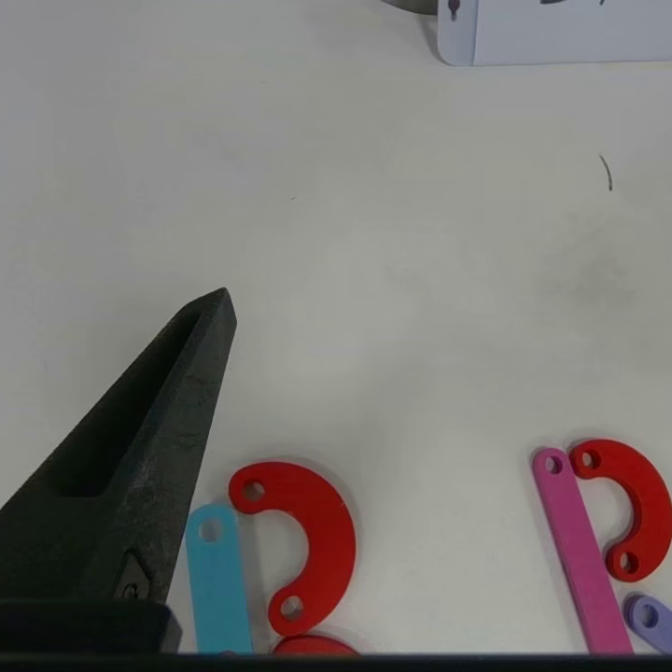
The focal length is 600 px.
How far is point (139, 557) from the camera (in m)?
0.079
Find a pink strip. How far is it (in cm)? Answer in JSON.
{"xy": [601, 619], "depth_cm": 27.0}
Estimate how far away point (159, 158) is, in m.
0.313
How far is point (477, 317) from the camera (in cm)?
31.9
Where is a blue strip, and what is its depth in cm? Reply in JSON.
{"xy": [216, 561], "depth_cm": 23.8}
